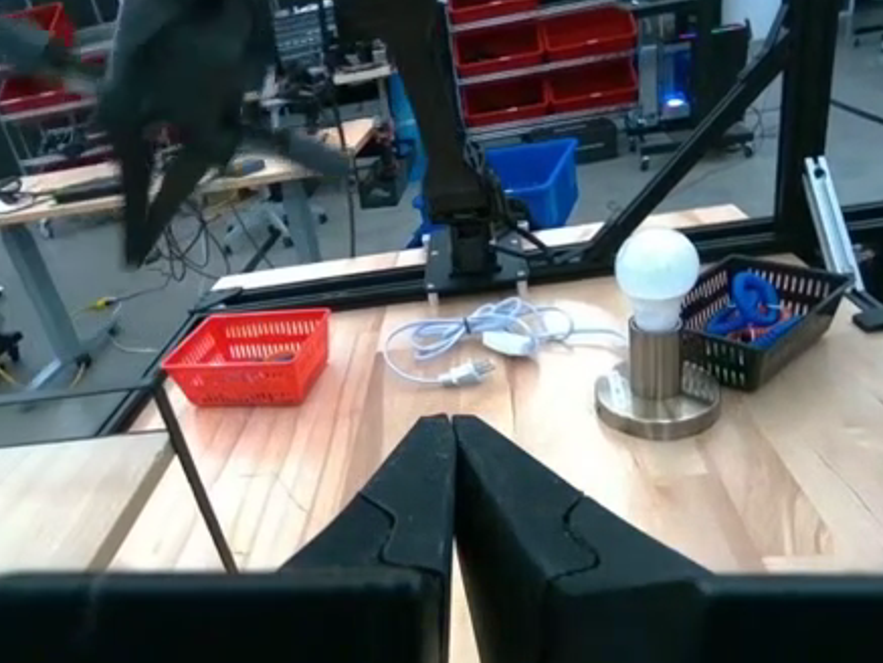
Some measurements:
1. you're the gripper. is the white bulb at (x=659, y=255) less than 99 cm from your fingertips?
yes
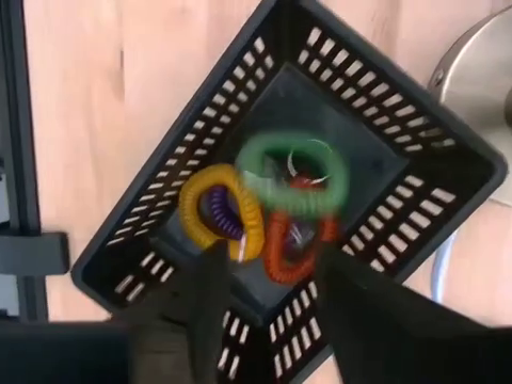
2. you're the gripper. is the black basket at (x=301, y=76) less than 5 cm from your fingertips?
no
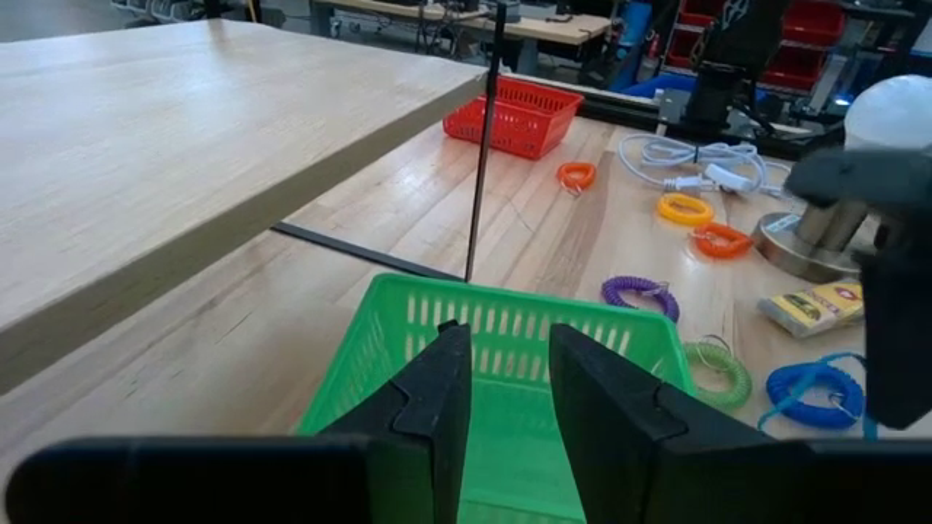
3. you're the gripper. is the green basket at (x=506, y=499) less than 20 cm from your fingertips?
yes
